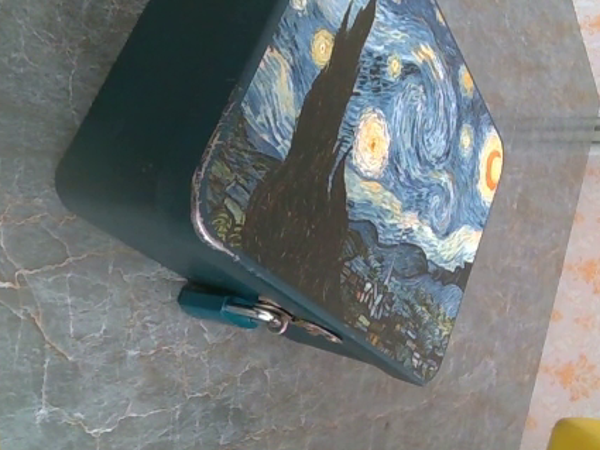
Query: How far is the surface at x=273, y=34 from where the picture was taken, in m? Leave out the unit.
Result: 0.147
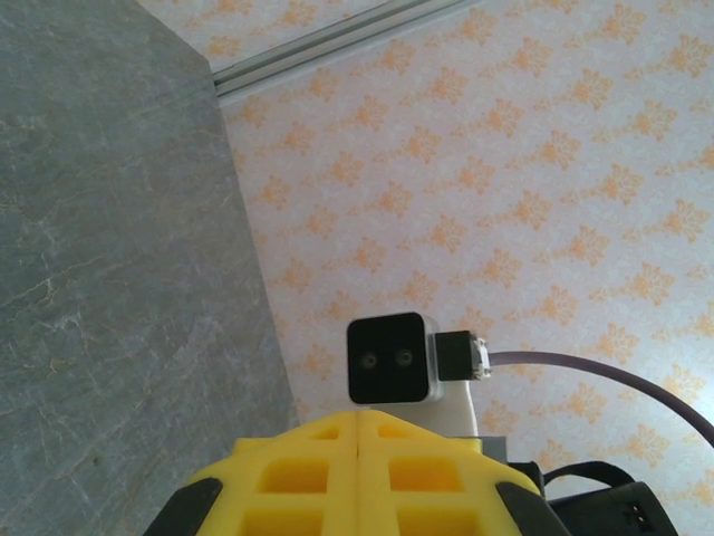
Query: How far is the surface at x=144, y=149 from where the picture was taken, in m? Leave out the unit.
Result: 0.461
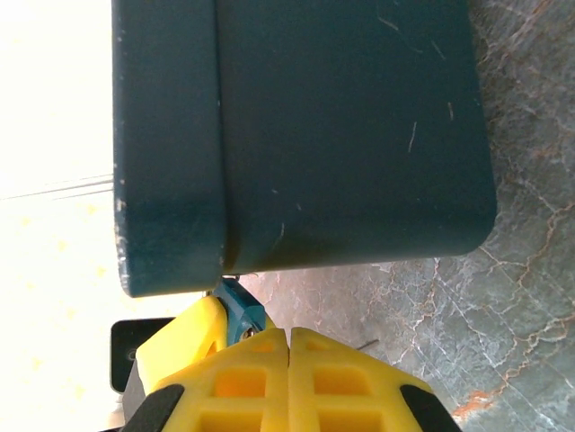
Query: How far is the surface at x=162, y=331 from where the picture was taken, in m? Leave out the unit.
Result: 0.128
